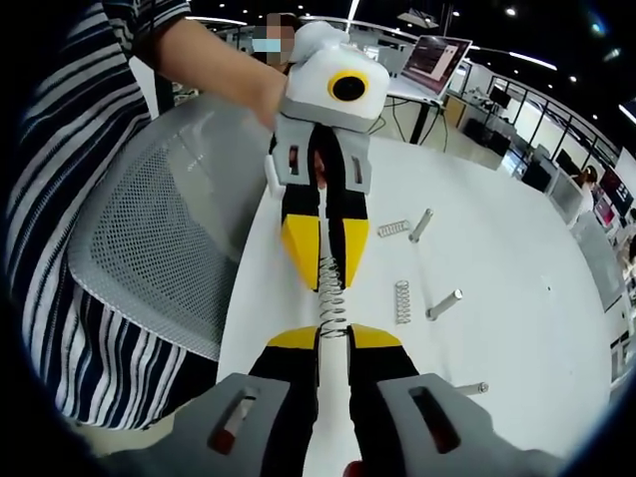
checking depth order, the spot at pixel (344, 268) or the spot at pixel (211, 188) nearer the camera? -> spot at pixel (344, 268)
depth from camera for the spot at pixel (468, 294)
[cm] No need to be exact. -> 23
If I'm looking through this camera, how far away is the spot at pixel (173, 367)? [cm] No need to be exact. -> 14
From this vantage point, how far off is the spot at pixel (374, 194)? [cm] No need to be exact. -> 35
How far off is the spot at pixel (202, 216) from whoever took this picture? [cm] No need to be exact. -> 24
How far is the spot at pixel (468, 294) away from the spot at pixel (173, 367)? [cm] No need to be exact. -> 36
